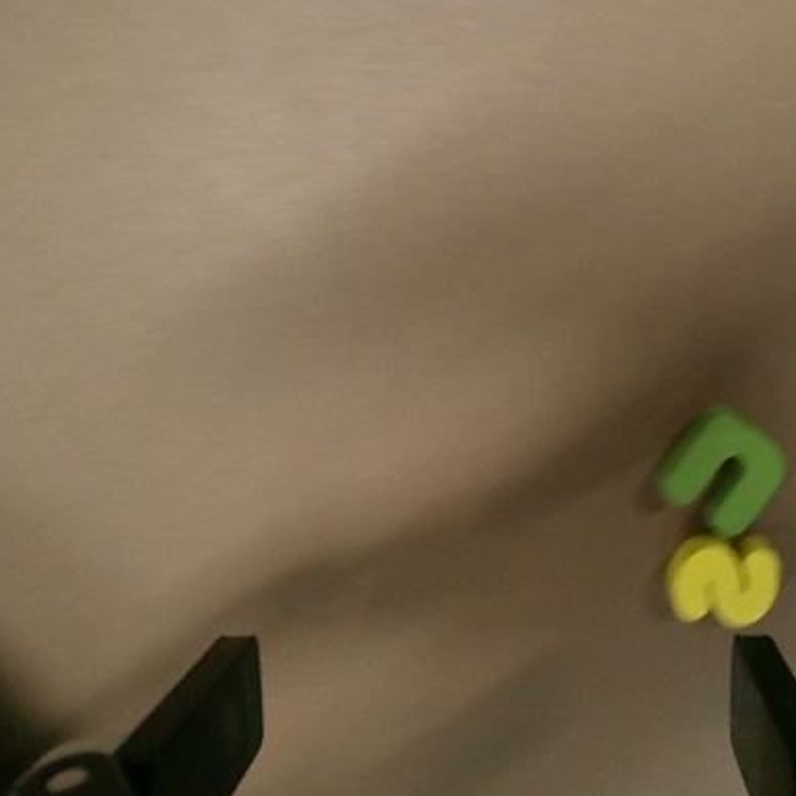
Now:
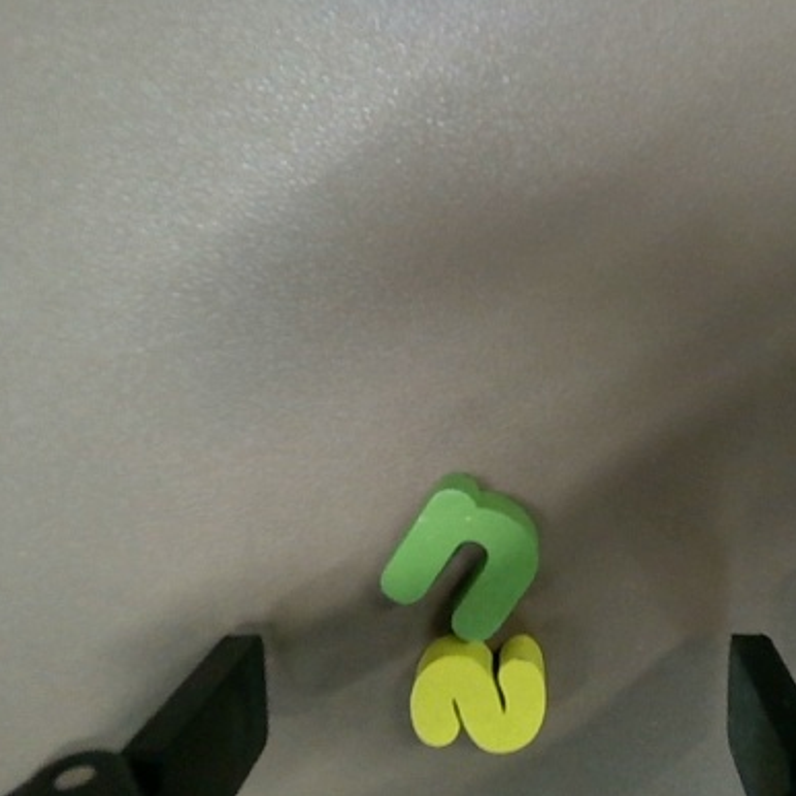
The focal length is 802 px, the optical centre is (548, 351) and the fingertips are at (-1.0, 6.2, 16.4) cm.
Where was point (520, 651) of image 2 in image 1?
[761, 544]
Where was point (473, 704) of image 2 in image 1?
[721, 586]
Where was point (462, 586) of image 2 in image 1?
[713, 494]
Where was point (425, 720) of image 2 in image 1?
[681, 601]
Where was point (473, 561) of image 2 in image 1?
[723, 475]
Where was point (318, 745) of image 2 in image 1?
[582, 622]
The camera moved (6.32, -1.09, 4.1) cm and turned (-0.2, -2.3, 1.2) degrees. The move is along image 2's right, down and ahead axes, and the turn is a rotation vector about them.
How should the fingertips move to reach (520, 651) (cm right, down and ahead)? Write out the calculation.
In image 1: (761, 544)
Lens distortion: small
Without the rotation = (761, 544) rotated by (0.2, 2.3, -1.2) degrees = (800, 538)
Disparity in x = 800 - 520 = 280 px
Pixels from centre = 800 - 548 = 252 px
Depth = (focal length * move right - pixels from centre * move ahead) / disparity = (802 * 6.32 - 252 * 4.1) / 280 = (5068.64 - 1033.2) / 280 = 4035.44 / 280 = 14.4 cm
Right of the camera = (x - centre x) * depth / focal length = (520 - 548) * 14.4 / 802 = -0.5 cm
Down from the camera = (y - centre y) * depth / focal length = (651 - 351) * 14.4 / 802 = 5.4 cm
From the fingertips = (right, down, depth) - fingertips = (-0.5, 5.4, 14.4) - (-1.0, 6.2, 16.4) = (0.5, -0.8, -2.0) cm
Between the fingers? yes
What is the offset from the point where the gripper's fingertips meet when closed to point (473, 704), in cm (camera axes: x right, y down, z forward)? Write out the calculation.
In image 1: (721, 586)
Lens distortion: small
Without the rotation = (721, 586) rotated by (0.2, 2.3, -1.2) degrees = (760, 581)
Disparity in x = 760 - 473 = 287 px
Pixels from centre = 760 - 548 = 212 px
Depth = (focal length * move right - pixels from centre * move ahead) / disparity = (802 * 6.32 - 212 * 4.1) / 287 = (5068.64 - 869.2) / 287 = 4199.44 / 287 = 14.6 cm
Right of the camera = (x - centre x) * depth / focal length = (473 - 548) * 14.6 / 802 = -1.4 cm
Down from the camera = (y - centre y) * depth / focal length = (704 - 351) * 14.6 / 802 = 6.4 cm
From the fingertips = (right, down, depth) - fingertips = (-1.4, 6.4, 14.6) - (-1.0, 6.2, 16.4) = (-0.4, 0.2, -1.8) cm
Between the fingers? yes
